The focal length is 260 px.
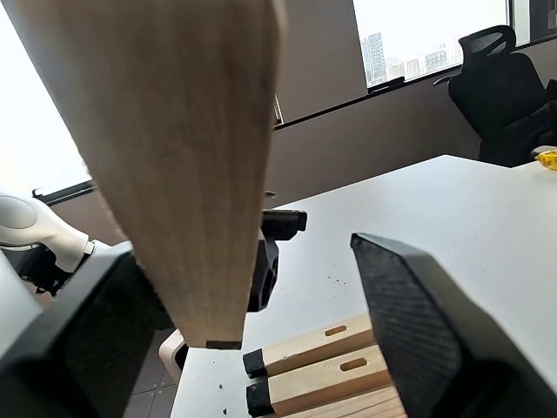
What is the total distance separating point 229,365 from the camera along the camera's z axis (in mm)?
367

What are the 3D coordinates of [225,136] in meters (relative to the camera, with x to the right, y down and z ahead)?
(-0.008, -0.016, 0.046)

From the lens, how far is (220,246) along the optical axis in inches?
2.63

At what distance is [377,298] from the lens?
8.4cm

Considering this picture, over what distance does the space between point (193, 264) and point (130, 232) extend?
17 mm

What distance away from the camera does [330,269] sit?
48.8cm

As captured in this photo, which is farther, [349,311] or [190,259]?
[349,311]

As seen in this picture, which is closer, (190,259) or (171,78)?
(171,78)

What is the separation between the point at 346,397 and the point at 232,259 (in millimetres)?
263

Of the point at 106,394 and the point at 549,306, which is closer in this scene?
the point at 106,394

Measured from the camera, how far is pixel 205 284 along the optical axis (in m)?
0.08

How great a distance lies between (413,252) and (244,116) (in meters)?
0.06

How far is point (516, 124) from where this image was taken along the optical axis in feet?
3.42

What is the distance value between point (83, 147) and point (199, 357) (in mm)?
415

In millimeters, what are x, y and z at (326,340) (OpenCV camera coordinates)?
(66, 144, 329)

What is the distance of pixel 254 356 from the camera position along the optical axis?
346 mm

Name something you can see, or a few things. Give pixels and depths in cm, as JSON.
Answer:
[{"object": "leg", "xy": [174, 158], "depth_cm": 4.9}]

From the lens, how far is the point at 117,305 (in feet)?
0.21
